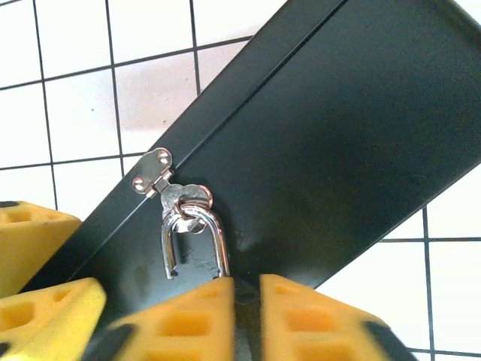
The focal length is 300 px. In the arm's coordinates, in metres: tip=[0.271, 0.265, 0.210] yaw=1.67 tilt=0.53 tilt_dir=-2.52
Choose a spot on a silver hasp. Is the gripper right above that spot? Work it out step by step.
Silver hasp: at (154, 172)
Going straight down, the gripper lands at: (264, 269)
Gap right in the picture ≈ -0.043 m
Gap up in the picture ≈ 0.039 m
Picture right, in the arm's axes = (cos(yaw), sin(yaw)) = (cos(1.67), sin(1.67)) = (-0.099, 0.995)
Picture up, in the arm's axes = (-sin(yaw), cos(yaw)) = (-0.995, -0.099)
Move = gap right × picture right + gap up × picture up = -0.043 × (-0.099, 0.995) + 0.039 × (-0.995, -0.099) = (-0.035, -0.047) m
New position = tip + move = (0.271, 0.265) + (-0.035, -0.047) = (0.236, 0.218) m
Distance to move = √((-0.035)² + (-0.047)²) = 0.059 m
Lined up (within 0.02 m)? 0.059 ≥ 0.02, so no
